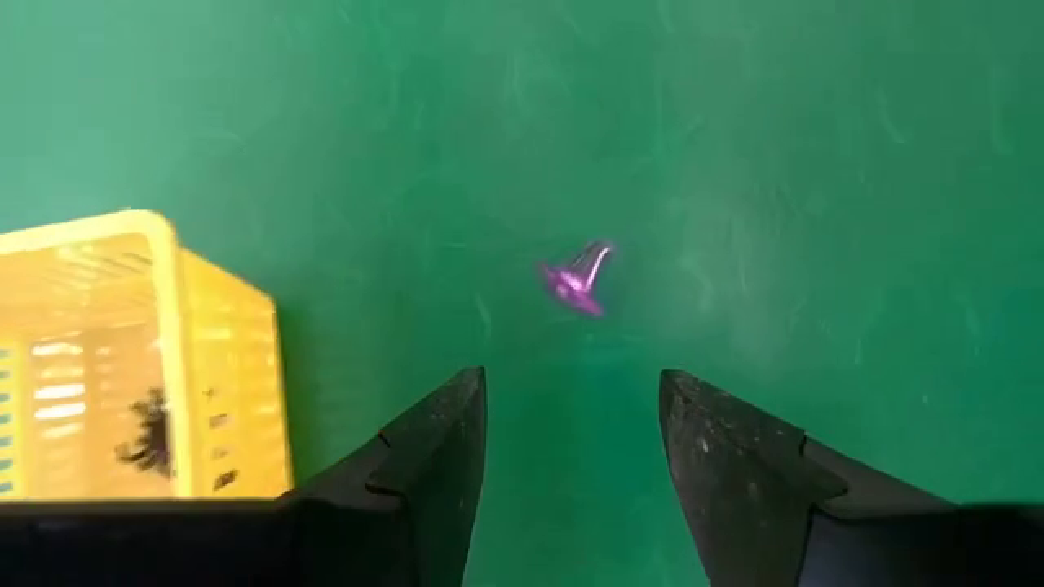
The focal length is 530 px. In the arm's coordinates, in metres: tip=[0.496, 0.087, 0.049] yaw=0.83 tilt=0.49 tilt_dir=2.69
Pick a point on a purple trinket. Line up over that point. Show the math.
Purple trinket: pixel (575, 281)
Spot straight below the gripper: (585, 381)
Error right in the picture ≈ -0.003 m
Error up in the picture ≈ 0.030 m
Picture right, in the arm's axes = (cos(yaw), sin(yaw)) = (cos(0.83), sin(0.83)) = (0.675, 0.738)
Picture up, in the arm's axes = (-sin(yaw), cos(yaw)) = (-0.738, 0.675)
Move = error right · picture right + error up · picture up = -0.003 · (0.675, 0.738) + 0.030 · (-0.738, 0.675) = (-0.024, 0.018) m
New position = tip + move = (0.496, 0.087) + (-0.024, 0.018) = (0.472, 0.105) m
Distance to move = √((-0.024)² + 0.018²) = 0.030 m
Lined up before moving (within 0.02 m)? 0.030 ≥ 0.02, so no
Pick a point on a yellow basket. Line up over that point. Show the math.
Yellow basket: pixel (141, 367)
Spot straight below the gripper: (585, 381)
Error right in the picture ≈ -0.143 m
Error up in the picture ≈ 0.004 m
Picture right, in the arm's axes = (cos(yaw), sin(yaw)) = (cos(0.83), sin(0.83)) = (0.675, 0.738)
Picture up, in the arm's axes = (-sin(yaw), cos(yaw)) = (-0.738, 0.675)
Move = error right · picture right + error up · picture up = -0.143 · (0.675, 0.738) + 0.004 · (-0.738, 0.675) = (-0.099, -0.103) m
New position = tip + move = (0.496, 0.087) + (-0.099, -0.103) = (0.397, -0.016) m
Distance to move = √((-0.099)² + (-0.103)²) = 0.143 m
Lined up before moving (within 0.02 m)? 0.143 ≥ 0.02, so no
